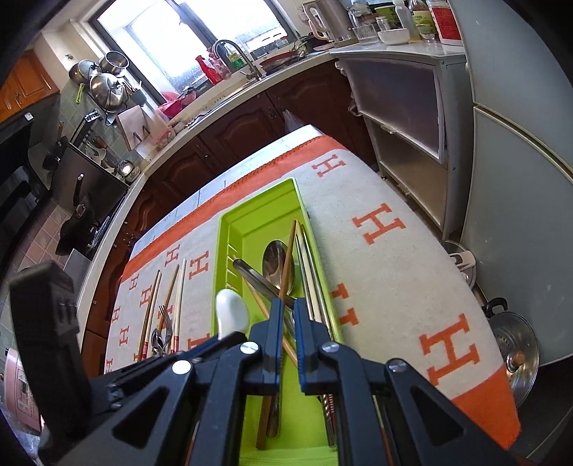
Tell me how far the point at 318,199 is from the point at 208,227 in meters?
0.218

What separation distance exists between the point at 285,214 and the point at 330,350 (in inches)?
9.55

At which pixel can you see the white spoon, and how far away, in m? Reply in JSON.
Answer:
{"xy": [233, 312], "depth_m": 0.175}

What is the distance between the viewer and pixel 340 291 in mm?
204

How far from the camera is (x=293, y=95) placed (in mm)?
814

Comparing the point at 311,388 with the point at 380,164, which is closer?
the point at 311,388

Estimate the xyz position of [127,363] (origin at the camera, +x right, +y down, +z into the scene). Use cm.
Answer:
(-31.2, 22.7, 29.8)

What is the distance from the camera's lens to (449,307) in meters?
0.143

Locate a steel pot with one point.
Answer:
(516, 355)

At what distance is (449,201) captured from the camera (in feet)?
1.845

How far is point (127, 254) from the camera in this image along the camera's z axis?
2.188ft

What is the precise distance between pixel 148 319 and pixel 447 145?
0.813 meters

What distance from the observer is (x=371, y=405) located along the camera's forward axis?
0.048m

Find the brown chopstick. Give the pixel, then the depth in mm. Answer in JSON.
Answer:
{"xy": [288, 265], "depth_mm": 215}

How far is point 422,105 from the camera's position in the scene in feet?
1.409

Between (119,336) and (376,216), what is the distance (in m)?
0.562

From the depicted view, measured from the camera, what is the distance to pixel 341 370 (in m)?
0.065

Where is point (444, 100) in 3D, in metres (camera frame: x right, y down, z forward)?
(0.373, -0.349, 0.330)

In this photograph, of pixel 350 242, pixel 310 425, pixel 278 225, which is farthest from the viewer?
pixel 278 225

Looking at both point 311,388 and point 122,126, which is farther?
point 122,126
